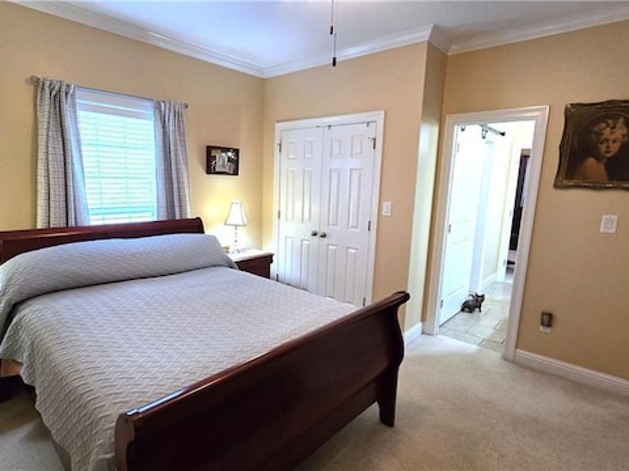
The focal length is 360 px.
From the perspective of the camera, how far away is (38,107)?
232 cm

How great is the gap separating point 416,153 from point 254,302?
5.81ft

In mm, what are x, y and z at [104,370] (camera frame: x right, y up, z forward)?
(-777, -499, 1279)

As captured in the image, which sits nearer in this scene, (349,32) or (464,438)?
(464,438)

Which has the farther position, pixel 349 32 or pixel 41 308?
pixel 349 32

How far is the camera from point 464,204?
3702mm

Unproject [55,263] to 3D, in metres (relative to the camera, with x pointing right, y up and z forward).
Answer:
(-1.54, -0.17, 2.05)

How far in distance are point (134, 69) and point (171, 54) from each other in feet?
1.24

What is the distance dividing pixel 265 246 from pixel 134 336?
2.61 meters

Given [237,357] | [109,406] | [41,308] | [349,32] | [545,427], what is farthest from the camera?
[349,32]

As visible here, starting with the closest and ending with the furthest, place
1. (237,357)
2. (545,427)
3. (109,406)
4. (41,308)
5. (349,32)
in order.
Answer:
1. (109,406)
2. (237,357)
3. (41,308)
4. (545,427)
5. (349,32)

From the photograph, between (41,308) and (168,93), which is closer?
(41,308)

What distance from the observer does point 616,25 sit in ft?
7.97

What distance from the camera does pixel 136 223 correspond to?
2.86m

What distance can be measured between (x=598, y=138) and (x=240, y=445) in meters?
2.88

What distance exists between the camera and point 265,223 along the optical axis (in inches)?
160

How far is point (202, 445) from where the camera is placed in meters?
1.15

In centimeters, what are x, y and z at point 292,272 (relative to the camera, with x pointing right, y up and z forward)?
(-25, -41, 390)

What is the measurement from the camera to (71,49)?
8.07 ft

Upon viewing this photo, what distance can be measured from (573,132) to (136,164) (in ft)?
10.9

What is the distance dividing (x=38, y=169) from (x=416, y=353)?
317 cm

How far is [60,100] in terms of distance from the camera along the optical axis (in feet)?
7.87

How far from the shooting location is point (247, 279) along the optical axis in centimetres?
249
